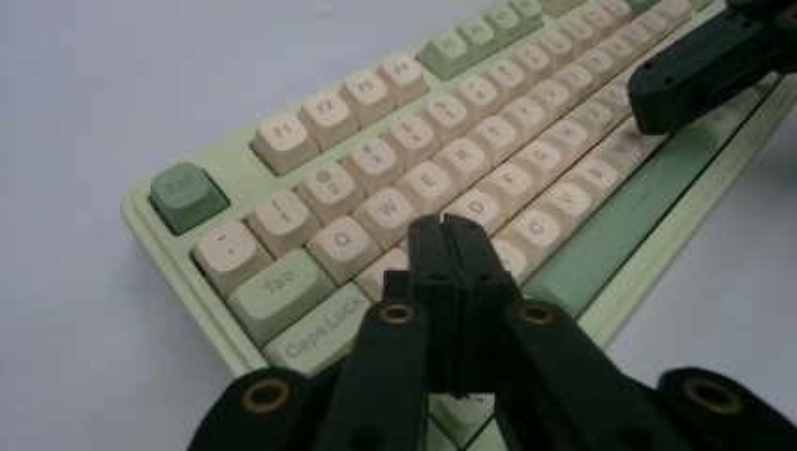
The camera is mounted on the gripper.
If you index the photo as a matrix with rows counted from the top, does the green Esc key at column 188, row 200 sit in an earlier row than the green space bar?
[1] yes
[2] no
1
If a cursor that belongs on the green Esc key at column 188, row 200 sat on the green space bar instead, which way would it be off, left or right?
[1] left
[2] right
2
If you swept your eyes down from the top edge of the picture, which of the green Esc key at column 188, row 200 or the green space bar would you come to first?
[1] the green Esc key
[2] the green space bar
1
